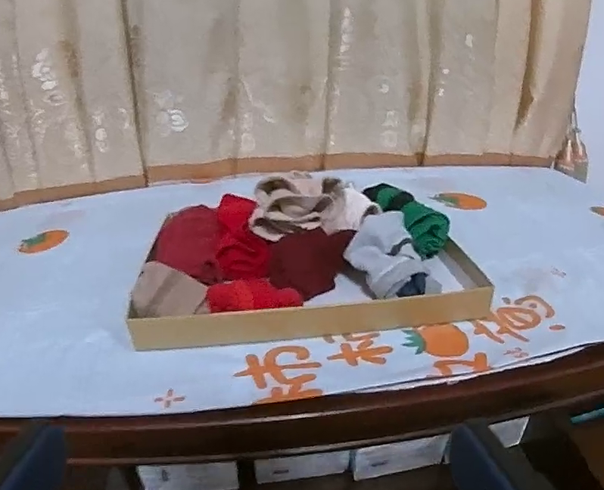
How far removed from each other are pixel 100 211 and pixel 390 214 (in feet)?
1.603

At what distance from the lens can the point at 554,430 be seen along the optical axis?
14.40 inches

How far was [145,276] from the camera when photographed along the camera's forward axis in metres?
0.370

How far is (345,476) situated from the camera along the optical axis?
1.323ft

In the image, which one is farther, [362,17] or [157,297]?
[362,17]

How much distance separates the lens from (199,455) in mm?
303

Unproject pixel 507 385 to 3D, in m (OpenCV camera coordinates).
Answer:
(0.156, 0.100, 0.311)

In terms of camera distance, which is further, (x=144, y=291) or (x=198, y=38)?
(x=198, y=38)

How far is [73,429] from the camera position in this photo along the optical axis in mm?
273

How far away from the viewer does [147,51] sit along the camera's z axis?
27.29 inches

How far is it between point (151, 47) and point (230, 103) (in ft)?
0.552

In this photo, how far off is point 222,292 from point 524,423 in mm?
329

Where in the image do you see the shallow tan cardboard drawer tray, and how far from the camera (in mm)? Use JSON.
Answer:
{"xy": [307, 322], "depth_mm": 358}

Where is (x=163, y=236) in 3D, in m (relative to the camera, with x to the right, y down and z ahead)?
(-0.138, -0.010, 0.450)

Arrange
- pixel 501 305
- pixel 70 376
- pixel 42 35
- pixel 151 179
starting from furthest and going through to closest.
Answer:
pixel 151 179, pixel 42 35, pixel 501 305, pixel 70 376

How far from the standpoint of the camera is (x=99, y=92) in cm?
70.6

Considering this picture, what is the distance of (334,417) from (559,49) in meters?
0.850

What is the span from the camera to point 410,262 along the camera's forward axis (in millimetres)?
396
